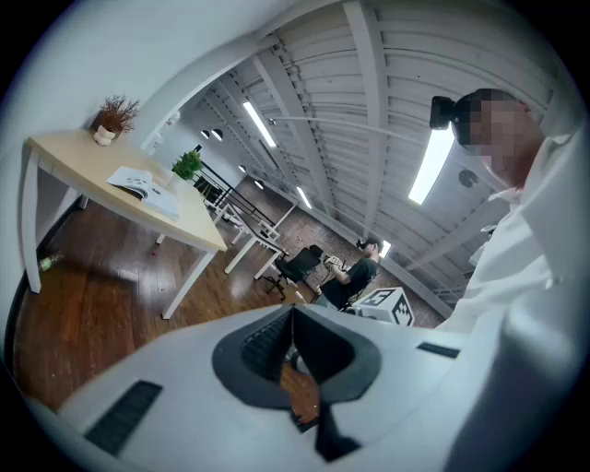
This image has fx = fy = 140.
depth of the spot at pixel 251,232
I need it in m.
About 1.865 metres.
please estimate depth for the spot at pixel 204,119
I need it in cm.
About 369.3 centimetres.
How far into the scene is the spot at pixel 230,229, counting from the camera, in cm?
About 400.0 centimetres.
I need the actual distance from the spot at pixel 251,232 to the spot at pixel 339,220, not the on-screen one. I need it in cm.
About 360.0 centimetres.
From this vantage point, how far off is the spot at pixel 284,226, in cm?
About 480.1 centimetres.
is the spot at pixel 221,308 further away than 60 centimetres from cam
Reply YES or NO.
YES.
